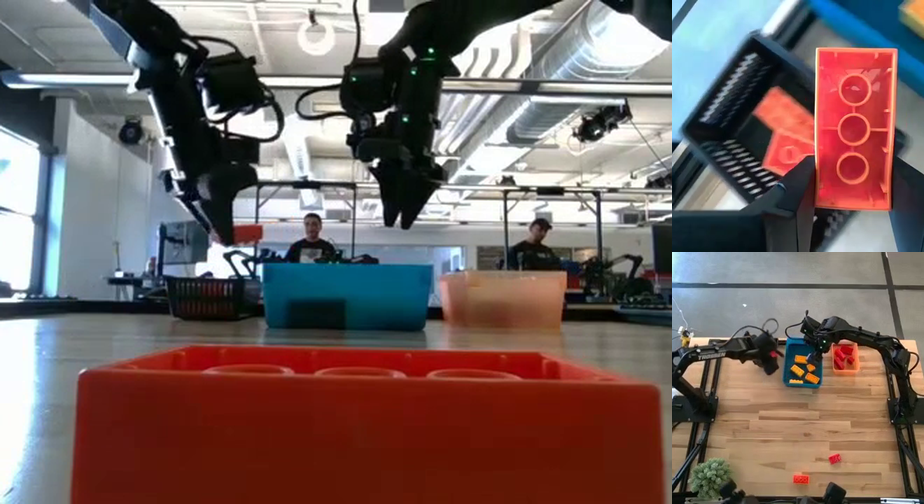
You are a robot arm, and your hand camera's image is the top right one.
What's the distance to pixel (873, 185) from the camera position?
8.8 centimetres
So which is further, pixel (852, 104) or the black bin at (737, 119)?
the black bin at (737, 119)
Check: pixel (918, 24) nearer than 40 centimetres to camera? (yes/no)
yes
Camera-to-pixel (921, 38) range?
19.4 centimetres
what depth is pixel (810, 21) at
23.3 centimetres
